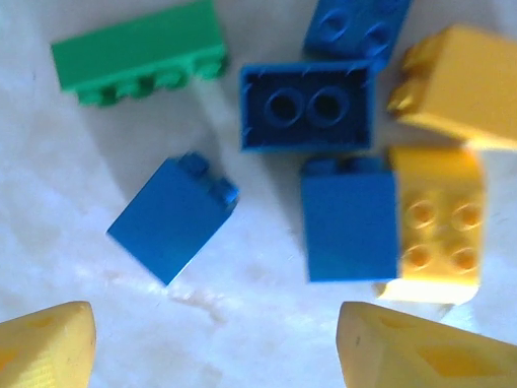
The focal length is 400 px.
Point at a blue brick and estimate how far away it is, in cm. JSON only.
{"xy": [183, 204], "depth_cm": 14.7}
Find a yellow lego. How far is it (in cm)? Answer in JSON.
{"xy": [469, 89], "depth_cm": 12.9}
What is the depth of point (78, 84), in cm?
14.9
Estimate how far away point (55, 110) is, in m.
0.184
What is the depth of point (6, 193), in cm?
19.2
